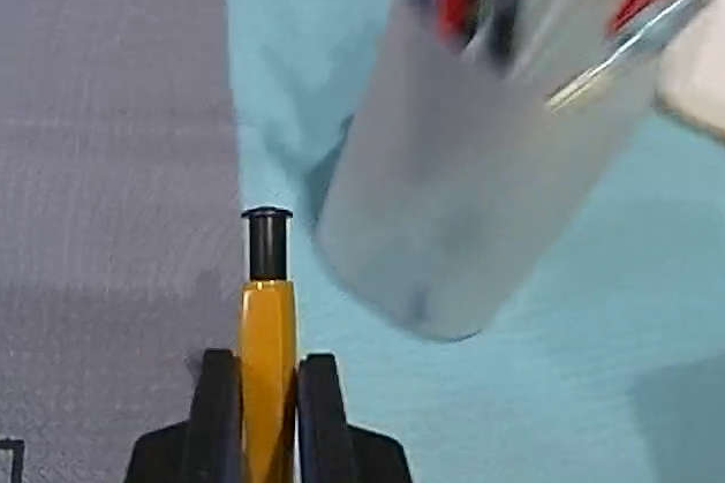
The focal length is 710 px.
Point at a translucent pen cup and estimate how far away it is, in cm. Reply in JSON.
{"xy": [457, 179], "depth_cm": 16.7}
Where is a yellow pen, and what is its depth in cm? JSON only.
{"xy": [264, 346], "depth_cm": 12.0}
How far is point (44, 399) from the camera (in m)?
0.173
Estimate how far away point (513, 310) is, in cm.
22.3
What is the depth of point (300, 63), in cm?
28.4
